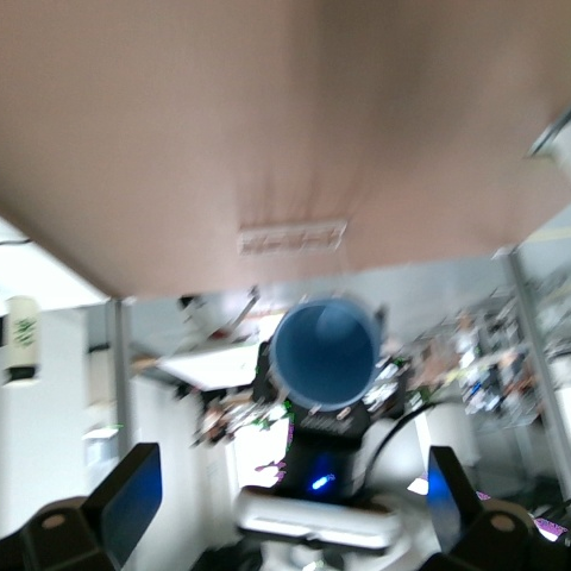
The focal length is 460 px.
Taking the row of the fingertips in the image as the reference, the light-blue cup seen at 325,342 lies above it.
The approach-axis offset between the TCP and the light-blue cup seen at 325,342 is 20 cm.
